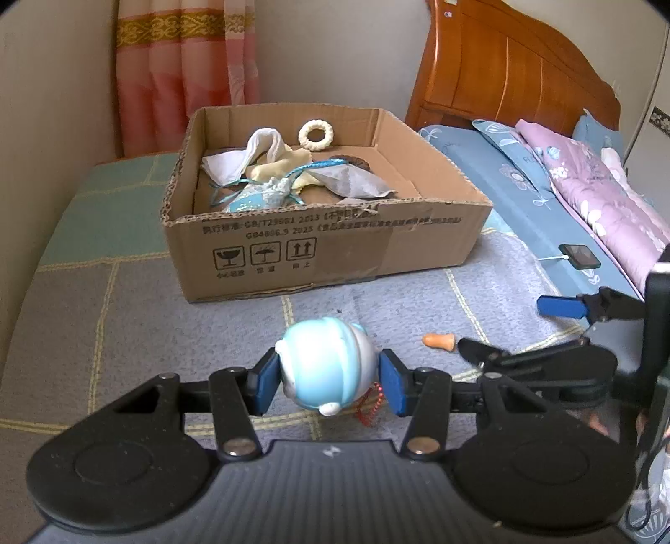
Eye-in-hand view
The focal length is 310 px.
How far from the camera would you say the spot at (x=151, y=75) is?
45.2 cm
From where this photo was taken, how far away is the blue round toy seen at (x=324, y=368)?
12.6 cm
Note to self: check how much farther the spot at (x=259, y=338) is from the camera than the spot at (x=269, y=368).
9.3 cm
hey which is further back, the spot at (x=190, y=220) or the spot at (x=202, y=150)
The spot at (x=202, y=150)
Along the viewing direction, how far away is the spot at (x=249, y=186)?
26.9 cm
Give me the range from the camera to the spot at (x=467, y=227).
24.6 cm
